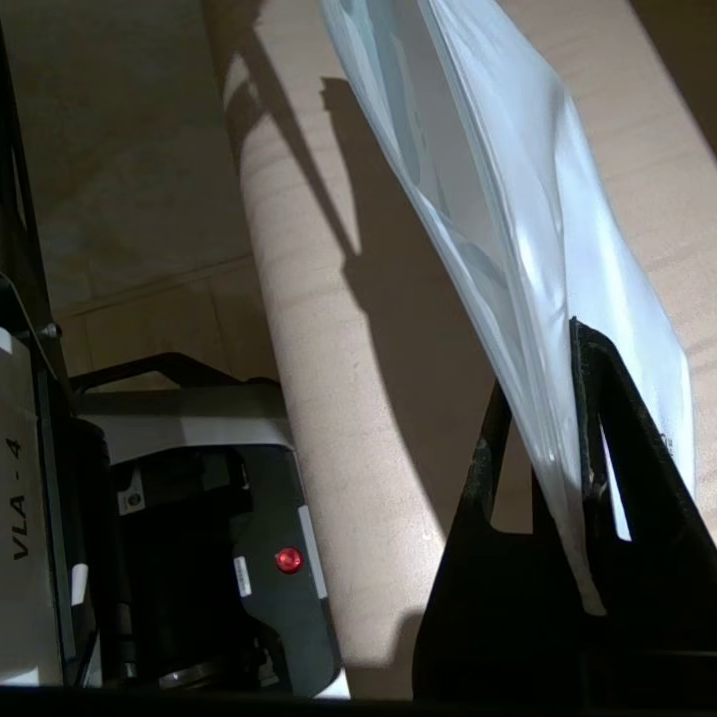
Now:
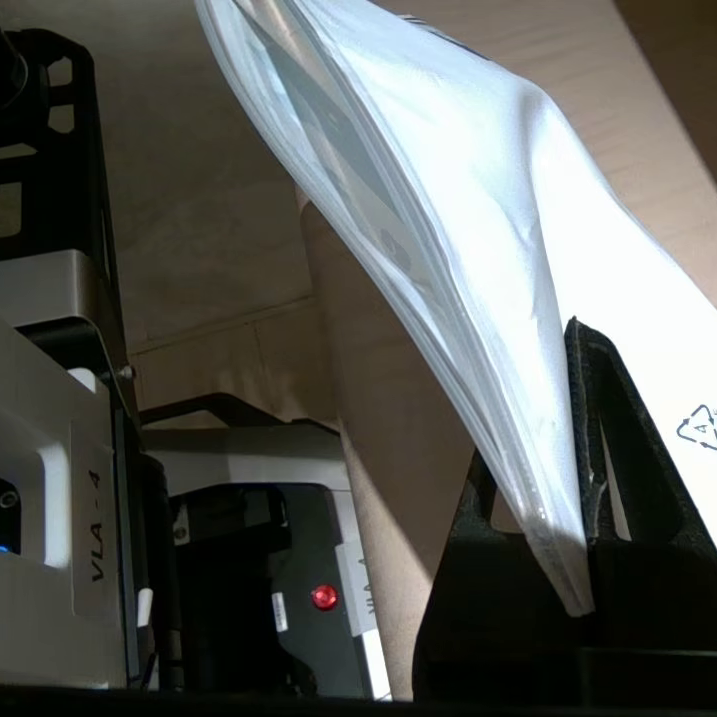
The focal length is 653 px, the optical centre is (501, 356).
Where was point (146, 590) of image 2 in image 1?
[80, 566]
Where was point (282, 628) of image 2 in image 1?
[246, 593]
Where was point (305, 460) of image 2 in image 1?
[263, 420]
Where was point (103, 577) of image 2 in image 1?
[28, 554]
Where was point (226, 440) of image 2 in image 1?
[179, 402]
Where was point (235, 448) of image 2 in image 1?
[189, 410]
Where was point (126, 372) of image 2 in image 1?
[50, 330]
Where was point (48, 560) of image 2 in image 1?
out of view
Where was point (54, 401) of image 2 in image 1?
out of view
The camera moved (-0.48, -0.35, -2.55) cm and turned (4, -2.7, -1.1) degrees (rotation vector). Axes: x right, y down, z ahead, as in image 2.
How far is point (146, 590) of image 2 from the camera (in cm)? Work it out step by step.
Same point in image 1: (80, 566)
Lens distortion: small
With the camera's turn undone = (80, 566) rotated by (-4, 2.7, 1.1) degrees = (108, 603)
Disparity in x = 108 - 146 = -38 px
Pixels from centre = 108 - 501 = -393 px
Depth = (focal length * move right - pixels from centre * move ahead) / disparity = (653 * (-0.48) - (-393) * (-2.55)) / (-38) = (-313.44 - 1002.15) / (-38) = -1315.59 / (-38) = 34.6 cm
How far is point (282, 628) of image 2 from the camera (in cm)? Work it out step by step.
Same point in image 1: (246, 593)
Lens distortion: small
With the camera's turn undone = (246, 593) rotated by (-4, 2.7, 1.1) degrees = (269, 637)
Disparity in x = 269 - 282 = -13 px
Pixels from centre = 269 - 501 = -232 px
Depth = (focal length * move right - pixels from centre * move ahead) / disparity = (653 * (-0.48) - (-232) * (-2.55)) / (-13) = (-313.44 - 591.6) / (-13) = -905.04 / (-13) = 69.6 cm
